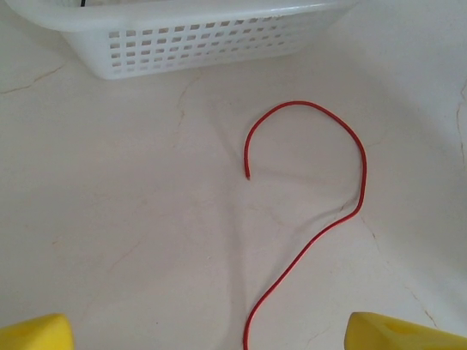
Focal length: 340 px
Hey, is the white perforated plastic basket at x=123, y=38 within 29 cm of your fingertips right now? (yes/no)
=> yes
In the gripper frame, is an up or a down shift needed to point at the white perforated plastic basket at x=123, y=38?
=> up
